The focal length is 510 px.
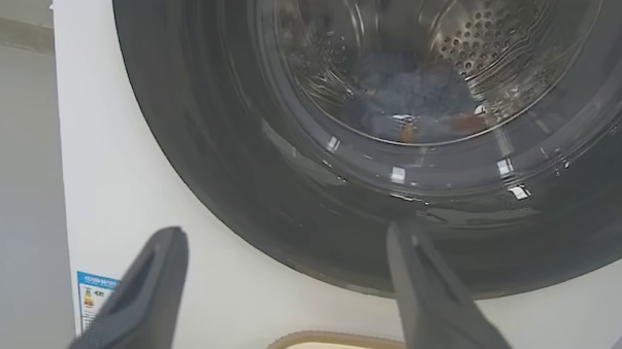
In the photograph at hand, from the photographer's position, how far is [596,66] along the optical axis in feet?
1.23

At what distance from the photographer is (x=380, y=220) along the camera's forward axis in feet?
1.36

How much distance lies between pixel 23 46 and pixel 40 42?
0.05 meters

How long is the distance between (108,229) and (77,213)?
31mm

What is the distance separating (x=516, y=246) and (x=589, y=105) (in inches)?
4.88

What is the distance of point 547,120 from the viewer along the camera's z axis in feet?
1.33

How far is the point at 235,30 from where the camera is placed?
14.03 inches

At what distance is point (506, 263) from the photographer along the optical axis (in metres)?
0.41

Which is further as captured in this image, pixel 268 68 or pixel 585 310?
pixel 585 310

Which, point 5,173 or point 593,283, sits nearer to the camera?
point 593,283

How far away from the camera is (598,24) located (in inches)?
14.04

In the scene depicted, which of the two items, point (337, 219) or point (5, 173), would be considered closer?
point (337, 219)

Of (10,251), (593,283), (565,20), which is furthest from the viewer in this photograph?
(10,251)

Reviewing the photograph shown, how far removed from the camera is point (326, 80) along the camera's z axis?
15.81 inches

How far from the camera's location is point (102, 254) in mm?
488

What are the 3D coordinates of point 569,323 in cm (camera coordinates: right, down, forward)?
(25.9, 15.0, 51.1)

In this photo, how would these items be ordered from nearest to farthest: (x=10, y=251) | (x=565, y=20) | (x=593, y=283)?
(x=565, y=20), (x=593, y=283), (x=10, y=251)

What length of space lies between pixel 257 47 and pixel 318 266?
7.39 inches

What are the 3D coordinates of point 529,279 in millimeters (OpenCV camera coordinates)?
(179, 86, 418)

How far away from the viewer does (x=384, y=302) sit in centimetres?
50.4

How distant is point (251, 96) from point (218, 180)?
7.1cm

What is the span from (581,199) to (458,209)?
9.2 centimetres

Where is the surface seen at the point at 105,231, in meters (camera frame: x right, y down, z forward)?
(-0.192, 0.053, 0.470)
